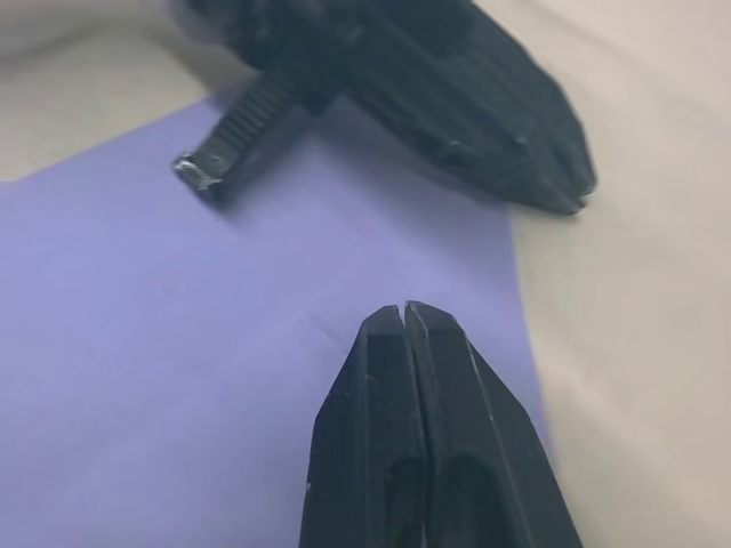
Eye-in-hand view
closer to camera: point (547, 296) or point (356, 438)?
point (356, 438)
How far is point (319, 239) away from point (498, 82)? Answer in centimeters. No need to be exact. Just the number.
6
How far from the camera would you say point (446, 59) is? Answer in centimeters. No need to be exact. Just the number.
10
